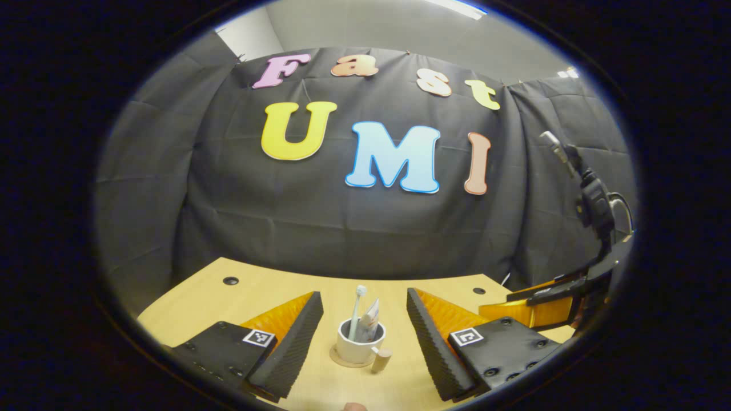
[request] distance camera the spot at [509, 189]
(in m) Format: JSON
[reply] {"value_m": 0.750}
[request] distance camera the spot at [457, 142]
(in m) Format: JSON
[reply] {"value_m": 0.740}
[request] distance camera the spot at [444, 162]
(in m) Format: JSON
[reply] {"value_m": 0.741}
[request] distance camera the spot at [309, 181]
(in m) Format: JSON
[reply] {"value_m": 0.724}
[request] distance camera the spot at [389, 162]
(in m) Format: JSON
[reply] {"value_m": 0.737}
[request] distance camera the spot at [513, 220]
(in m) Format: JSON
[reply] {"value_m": 0.757}
